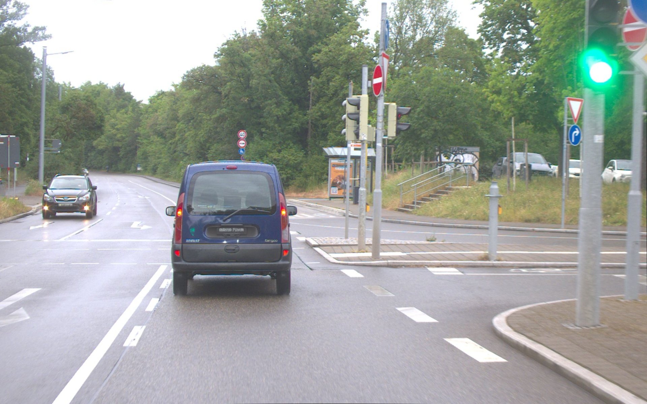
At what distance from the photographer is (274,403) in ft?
26.2

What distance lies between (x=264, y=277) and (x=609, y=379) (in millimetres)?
7144

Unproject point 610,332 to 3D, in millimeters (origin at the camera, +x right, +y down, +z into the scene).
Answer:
(2703, 1257, 10812)

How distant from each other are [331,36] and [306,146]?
833cm

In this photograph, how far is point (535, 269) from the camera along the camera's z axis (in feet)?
65.7

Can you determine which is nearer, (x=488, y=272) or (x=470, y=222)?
(x=488, y=272)

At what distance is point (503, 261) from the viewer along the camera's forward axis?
68.5 ft

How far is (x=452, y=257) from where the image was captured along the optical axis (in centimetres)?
2147

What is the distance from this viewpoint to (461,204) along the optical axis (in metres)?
40.9

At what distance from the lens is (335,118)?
73857 millimetres

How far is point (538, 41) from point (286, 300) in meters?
37.0

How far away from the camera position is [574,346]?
9.98m

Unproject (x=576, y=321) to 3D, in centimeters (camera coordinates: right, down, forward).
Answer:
(260, 125, 1178)

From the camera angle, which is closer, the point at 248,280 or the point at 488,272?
the point at 248,280

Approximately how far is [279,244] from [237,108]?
215 feet

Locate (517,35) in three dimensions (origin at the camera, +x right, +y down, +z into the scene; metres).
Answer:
(8.78, -7.24, 51.72)

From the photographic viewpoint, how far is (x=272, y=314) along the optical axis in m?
13.4

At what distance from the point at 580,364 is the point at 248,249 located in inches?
250

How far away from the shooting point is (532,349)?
10.3 metres

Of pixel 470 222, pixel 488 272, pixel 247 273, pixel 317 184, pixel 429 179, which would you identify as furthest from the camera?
pixel 317 184

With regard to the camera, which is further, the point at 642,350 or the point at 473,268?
the point at 473,268

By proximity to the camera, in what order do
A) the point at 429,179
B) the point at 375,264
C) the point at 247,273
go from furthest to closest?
the point at 429,179 > the point at 375,264 > the point at 247,273

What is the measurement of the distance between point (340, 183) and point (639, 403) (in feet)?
176
